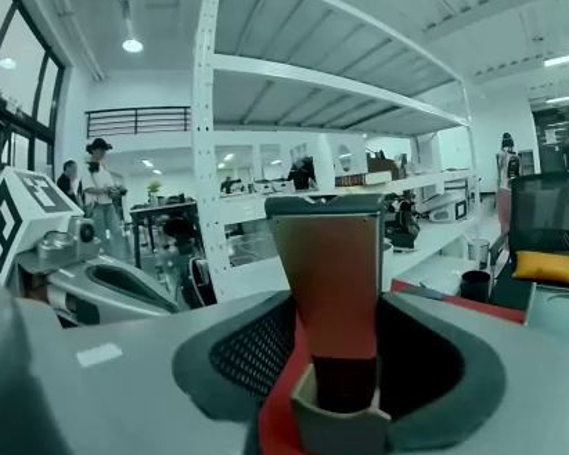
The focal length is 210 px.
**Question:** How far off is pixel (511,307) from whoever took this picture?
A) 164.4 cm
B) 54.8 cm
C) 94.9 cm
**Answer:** B) 54.8 cm

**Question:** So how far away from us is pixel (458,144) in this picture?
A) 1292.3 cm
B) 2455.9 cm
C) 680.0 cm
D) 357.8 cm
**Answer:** D) 357.8 cm

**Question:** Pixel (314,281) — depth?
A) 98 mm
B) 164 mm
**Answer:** A) 98 mm

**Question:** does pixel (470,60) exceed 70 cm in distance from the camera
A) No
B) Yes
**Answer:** B) Yes

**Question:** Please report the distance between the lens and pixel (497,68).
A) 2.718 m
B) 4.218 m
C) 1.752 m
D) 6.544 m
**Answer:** C) 1.752 m

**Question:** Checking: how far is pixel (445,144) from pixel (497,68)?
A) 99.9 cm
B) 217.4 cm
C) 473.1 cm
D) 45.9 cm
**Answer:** B) 217.4 cm

